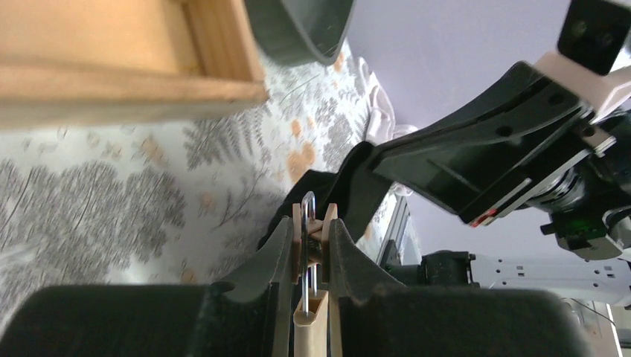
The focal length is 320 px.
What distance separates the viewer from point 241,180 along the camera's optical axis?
30.1 cm

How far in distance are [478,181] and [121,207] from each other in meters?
0.232

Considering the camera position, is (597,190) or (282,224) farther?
(597,190)

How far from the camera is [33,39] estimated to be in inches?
6.62

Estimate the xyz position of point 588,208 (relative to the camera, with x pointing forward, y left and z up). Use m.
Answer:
(0.268, -0.231, -0.023)

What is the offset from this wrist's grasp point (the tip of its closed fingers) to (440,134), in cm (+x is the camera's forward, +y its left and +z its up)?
(5.1, -8.0, 4.9)

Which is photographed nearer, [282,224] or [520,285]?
[282,224]

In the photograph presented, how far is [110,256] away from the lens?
0.612 ft

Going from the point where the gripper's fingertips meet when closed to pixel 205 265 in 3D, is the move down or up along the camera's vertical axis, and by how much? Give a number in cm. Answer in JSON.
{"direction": "down", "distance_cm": 4.6}

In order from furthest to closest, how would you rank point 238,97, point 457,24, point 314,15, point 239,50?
point 457,24 > point 314,15 > point 239,50 > point 238,97

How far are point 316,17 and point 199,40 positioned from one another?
305mm

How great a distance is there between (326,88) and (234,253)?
33.6 cm

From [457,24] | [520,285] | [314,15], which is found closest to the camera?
[520,285]

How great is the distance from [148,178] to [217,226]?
7.0cm

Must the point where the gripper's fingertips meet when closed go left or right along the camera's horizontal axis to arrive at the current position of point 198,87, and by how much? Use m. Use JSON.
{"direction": "left", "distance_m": 0.071}

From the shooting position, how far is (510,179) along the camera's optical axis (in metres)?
0.205

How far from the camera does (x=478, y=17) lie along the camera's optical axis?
0.623 meters

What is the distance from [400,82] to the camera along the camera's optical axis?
2.382 ft

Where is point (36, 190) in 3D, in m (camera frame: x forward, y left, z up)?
(0.161, 0.143, -0.005)

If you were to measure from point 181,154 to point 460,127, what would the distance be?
20.0 cm

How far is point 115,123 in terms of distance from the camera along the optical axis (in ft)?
0.666

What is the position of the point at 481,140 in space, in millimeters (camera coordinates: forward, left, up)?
(191, -99, 25)

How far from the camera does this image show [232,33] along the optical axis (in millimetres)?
254

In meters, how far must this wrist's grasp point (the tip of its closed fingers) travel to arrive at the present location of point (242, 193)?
0.164

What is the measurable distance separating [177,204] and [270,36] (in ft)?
0.708

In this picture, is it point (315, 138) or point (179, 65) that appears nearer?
point (179, 65)

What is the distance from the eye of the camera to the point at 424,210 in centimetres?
84.0
